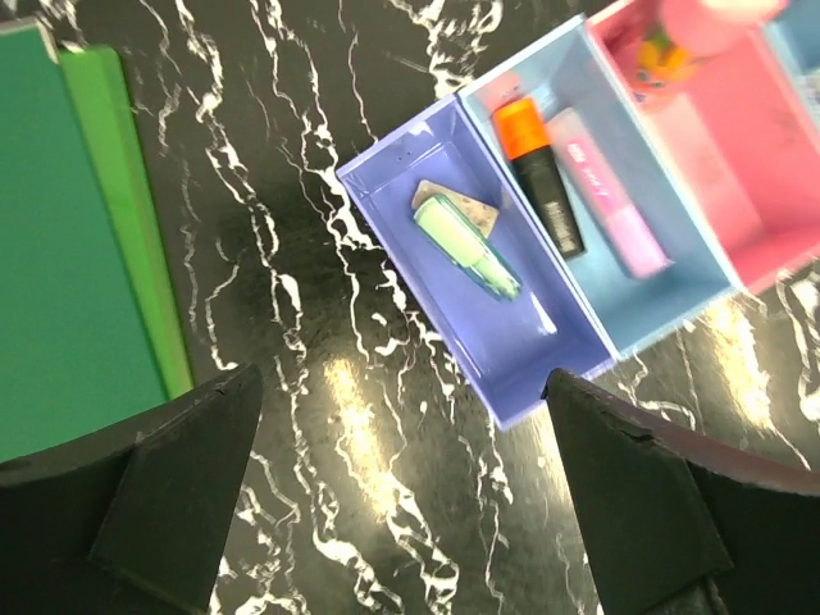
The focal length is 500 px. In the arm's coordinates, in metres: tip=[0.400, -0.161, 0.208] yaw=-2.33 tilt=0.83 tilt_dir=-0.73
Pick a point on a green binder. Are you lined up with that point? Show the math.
Green binder: at (92, 71)
Going straight down, the gripper lands at: (416, 330)
Error right in the image ≈ -0.220 m
Error up in the image ≈ 0.174 m
Image right, in the arm's axes = (cos(yaw), sin(yaw)) = (cos(-2.33), sin(-2.33)) = (-0.688, -0.725)
Image up, in the arm's axes = (-sin(yaw), cos(yaw)) = (0.725, -0.688)
Move = error right · image right + error up · image up = -0.220 · (-0.688, -0.725) + 0.174 · (0.725, -0.688) = (0.278, 0.040) m
New position = tip + move = (0.400, -0.161) + (0.278, 0.040) = (0.678, -0.121) m
Distance to move = √(0.278² + 0.040²) = 0.281 m
Lined up (within 0.02 m)? 0.281 ≥ 0.02, so no
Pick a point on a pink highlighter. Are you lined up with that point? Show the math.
Pink highlighter: at (619, 218)
Going straight down, the gripper lands at: (416, 330)
Error right in the image ≈ 0.127 m
Error up in the image ≈ 0.074 m
Image right, in the arm's axes = (cos(yaw), sin(yaw)) = (cos(-2.33), sin(-2.33)) = (-0.688, -0.725)
Image up, in the arm's axes = (-sin(yaw), cos(yaw)) = (0.725, -0.688)
Move = error right · image right + error up · image up = 0.127 · (-0.688, -0.725) + 0.074 · (0.725, -0.688) = (-0.034, -0.143) m
New position = tip + move = (0.400, -0.161) + (-0.034, -0.143) = (0.366, -0.304) m
Distance to move = √((-0.034)² + (-0.143)²) = 0.147 m
Lined up (within 0.02 m)? 0.147 ≥ 0.02, so no
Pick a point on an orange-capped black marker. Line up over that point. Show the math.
Orange-capped black marker: at (519, 124)
Going straight down, the gripper lands at: (416, 330)
Error right in the image ≈ 0.065 m
Error up in the image ≈ 0.132 m
Image right, in the arm's axes = (cos(yaw), sin(yaw)) = (cos(-2.33), sin(-2.33)) = (-0.688, -0.725)
Image up, in the arm's axes = (-sin(yaw), cos(yaw)) = (0.725, -0.688)
Move = error right · image right + error up · image up = 0.065 · (-0.688, -0.725) + 0.132 · (0.725, -0.688) = (0.051, -0.138) m
New position = tip + move = (0.400, -0.161) + (0.051, -0.138) = (0.451, -0.299) m
Distance to move = √(0.051² + (-0.138)²) = 0.147 m
Lined up before the move (within 0.02 m)? 0.147 ≥ 0.02, so no
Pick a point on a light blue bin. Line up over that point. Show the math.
Light blue bin: at (561, 69)
Going straight down, the gripper lands at: (416, 330)
Error right in the image ≈ 0.085 m
Error up in the image ≈ 0.158 m
Image right, in the arm's axes = (cos(yaw), sin(yaw)) = (cos(-2.33), sin(-2.33)) = (-0.688, -0.725)
Image up, in the arm's axes = (-sin(yaw), cos(yaw)) = (0.725, -0.688)
Move = error right · image right + error up · image up = 0.085 · (-0.688, -0.725) + 0.158 · (0.725, -0.688) = (0.056, -0.170) m
New position = tip + move = (0.400, -0.161) + (0.056, -0.170) = (0.456, -0.331) m
Distance to move = √(0.056² + (-0.170)²) = 0.179 m
Lined up before the move (within 0.02 m)? 0.179 ≥ 0.02, so no
